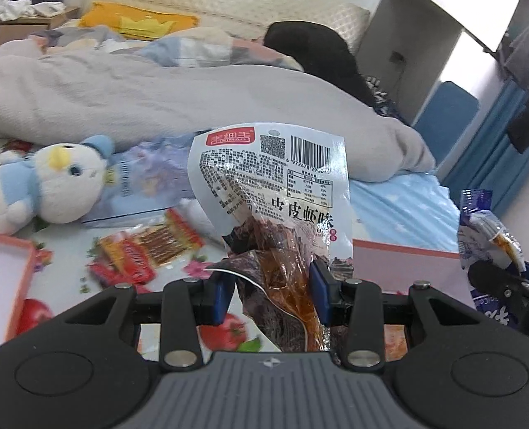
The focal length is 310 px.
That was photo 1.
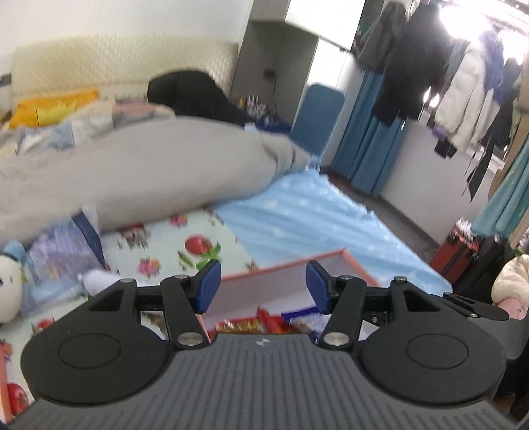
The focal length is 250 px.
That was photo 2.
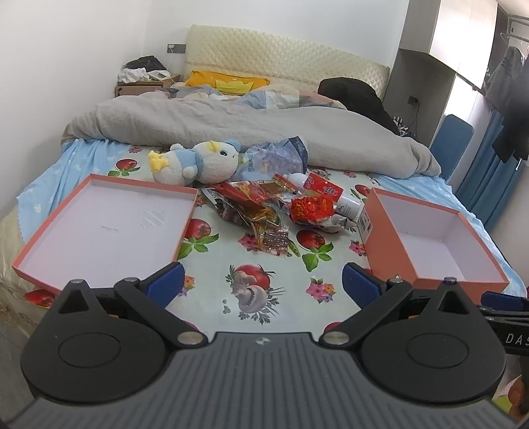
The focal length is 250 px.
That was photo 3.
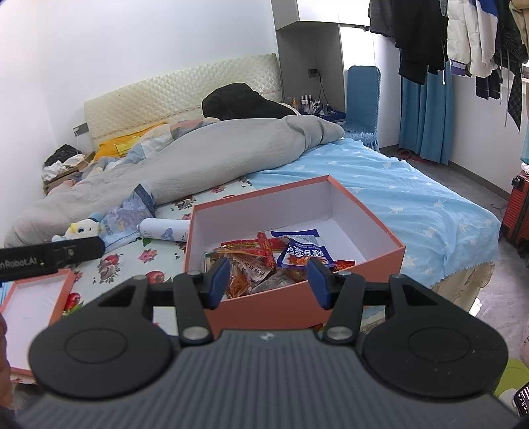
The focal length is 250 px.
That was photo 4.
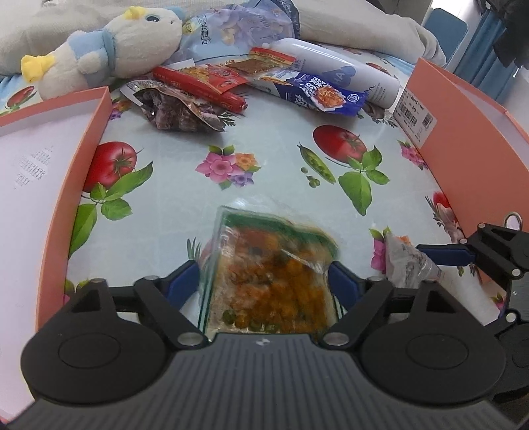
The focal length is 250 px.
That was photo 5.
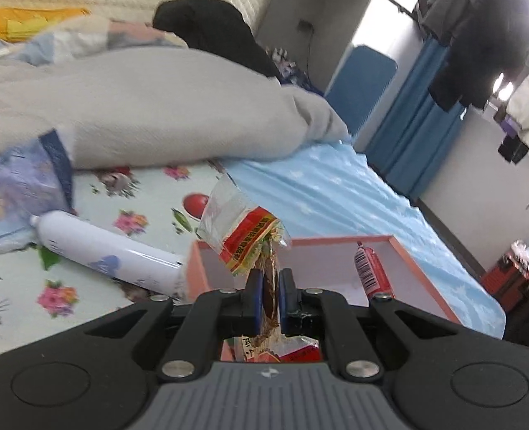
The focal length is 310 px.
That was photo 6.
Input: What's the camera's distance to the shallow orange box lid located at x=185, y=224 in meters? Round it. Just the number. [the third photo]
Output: 0.47
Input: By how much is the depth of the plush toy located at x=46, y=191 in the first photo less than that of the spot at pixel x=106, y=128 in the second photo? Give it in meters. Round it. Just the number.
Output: 0.41
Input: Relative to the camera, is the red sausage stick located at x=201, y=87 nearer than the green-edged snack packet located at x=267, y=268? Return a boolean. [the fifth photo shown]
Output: False
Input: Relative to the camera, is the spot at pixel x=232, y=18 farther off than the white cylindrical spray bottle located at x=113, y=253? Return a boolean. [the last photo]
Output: True
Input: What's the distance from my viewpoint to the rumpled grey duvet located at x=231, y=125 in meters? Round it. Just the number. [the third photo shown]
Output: 0.87
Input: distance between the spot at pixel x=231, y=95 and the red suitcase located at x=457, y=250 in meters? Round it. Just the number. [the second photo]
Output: 2.14
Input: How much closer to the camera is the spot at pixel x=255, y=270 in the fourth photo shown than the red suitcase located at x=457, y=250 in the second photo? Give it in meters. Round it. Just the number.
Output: 0.80
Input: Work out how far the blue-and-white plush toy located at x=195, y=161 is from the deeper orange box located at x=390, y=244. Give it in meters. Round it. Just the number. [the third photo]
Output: 0.49
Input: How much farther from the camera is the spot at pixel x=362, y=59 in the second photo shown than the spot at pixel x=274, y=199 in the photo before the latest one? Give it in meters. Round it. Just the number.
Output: 1.01
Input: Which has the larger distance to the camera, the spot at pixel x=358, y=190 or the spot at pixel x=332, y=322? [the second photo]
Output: spot at pixel x=358, y=190
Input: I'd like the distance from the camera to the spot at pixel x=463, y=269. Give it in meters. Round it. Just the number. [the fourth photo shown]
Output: 0.45
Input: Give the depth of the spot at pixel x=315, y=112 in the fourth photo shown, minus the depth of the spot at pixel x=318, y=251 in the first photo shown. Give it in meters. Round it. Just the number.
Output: 1.91
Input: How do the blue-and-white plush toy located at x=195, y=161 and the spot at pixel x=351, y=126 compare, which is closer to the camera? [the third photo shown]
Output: blue-and-white plush toy located at x=195, y=161
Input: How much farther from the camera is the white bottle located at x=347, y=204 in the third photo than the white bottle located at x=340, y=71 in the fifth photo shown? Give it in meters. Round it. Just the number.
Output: 0.30
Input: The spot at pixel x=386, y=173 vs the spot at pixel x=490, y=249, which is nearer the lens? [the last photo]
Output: spot at pixel x=490, y=249
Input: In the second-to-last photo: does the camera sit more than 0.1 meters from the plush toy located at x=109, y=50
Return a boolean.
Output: True
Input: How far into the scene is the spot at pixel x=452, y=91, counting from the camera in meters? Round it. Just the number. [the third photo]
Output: 1.49
